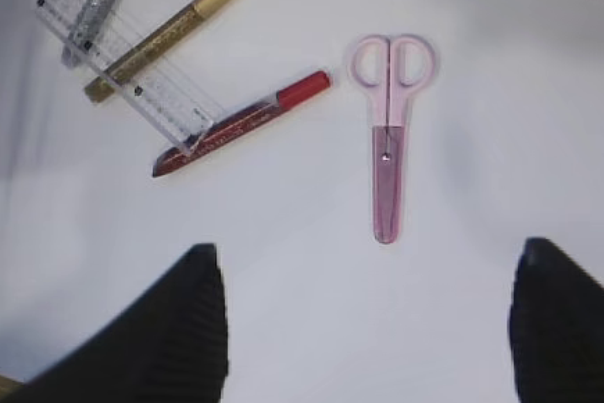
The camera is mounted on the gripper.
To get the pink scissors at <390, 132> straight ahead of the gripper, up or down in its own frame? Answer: Down.
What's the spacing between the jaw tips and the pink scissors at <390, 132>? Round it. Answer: Approximately 0.28 metres.
